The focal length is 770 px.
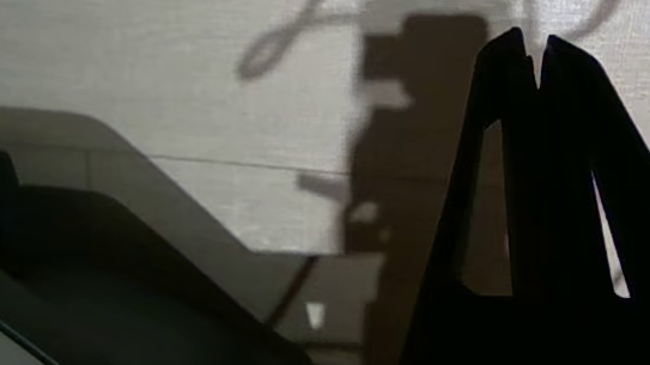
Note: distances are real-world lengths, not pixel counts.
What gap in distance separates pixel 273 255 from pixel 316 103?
4.39 inches

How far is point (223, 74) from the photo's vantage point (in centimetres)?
48.4

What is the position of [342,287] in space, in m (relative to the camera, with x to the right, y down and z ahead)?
(0.014, 0.069, 0.534)

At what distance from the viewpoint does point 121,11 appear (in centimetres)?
47.8

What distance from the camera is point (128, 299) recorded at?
1.729 ft

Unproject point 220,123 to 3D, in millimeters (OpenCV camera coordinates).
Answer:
(-62, -38, 498)

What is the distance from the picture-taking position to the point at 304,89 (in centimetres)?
47.8

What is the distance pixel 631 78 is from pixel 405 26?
0.139m

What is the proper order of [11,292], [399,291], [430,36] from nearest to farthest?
1. [11,292]
2. [430,36]
3. [399,291]

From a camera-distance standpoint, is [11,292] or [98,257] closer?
[11,292]

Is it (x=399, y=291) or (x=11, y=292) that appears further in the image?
(x=399, y=291)

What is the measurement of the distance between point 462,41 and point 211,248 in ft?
0.711

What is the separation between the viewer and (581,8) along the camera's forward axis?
42.5cm

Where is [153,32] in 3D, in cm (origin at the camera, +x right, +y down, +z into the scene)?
(-10.0, -9.0, 48.1)

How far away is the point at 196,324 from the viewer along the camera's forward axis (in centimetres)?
53.4

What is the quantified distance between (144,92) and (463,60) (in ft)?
0.645

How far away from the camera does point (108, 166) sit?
0.526m

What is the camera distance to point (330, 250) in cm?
52.2

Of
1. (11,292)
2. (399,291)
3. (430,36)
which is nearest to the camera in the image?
(11,292)

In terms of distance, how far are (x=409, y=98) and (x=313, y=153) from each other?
7.1 cm

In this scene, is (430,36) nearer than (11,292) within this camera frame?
No

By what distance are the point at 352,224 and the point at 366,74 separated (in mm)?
102

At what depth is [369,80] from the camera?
0.468m
